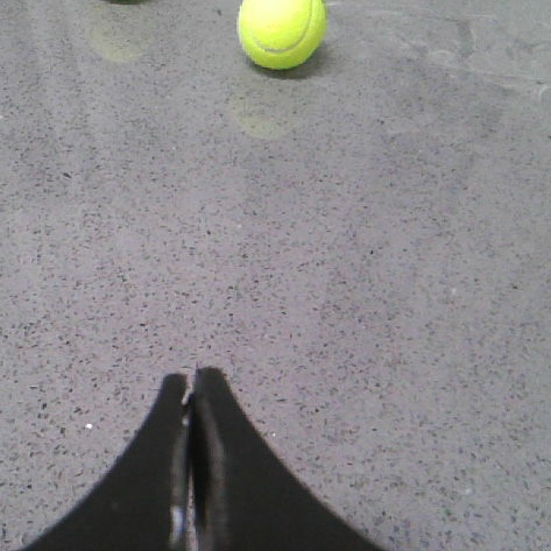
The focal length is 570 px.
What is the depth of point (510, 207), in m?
0.365
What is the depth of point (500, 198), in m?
0.371
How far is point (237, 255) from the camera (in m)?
0.323
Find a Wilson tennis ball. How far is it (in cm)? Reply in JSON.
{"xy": [280, 23], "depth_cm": 42.5}
